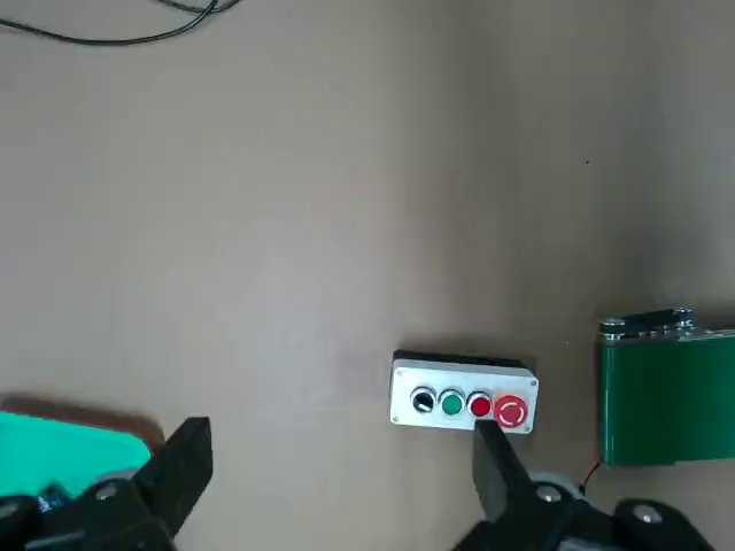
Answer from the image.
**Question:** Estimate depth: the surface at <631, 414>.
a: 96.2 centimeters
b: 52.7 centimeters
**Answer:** b

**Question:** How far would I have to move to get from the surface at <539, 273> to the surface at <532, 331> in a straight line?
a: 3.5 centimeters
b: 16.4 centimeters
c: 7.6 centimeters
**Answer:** c

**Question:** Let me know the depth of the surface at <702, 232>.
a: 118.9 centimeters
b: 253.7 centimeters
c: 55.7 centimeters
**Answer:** c

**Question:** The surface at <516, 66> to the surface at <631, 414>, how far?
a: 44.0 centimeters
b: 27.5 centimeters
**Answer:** a

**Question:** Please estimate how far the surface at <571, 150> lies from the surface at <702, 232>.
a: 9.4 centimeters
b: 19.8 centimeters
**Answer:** b

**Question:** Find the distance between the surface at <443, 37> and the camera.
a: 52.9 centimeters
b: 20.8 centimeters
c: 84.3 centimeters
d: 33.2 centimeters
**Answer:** a

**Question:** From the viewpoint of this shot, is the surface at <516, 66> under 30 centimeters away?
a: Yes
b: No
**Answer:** b

